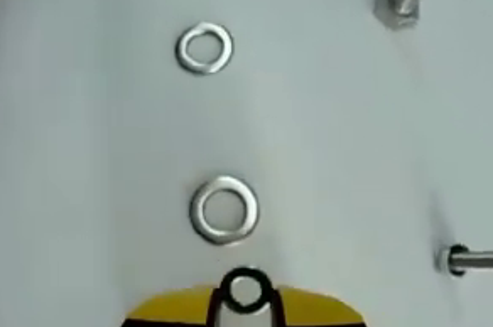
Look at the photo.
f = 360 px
Width of the small washer at [206, 29] greater than 70 millimetres? (Y/N)
Answer:
N
What depth would a depth sensor at the camera report for the small washer at [206, 29] (millimeters)? A rough figure will do.
Answer:
It's 211 millimetres away.
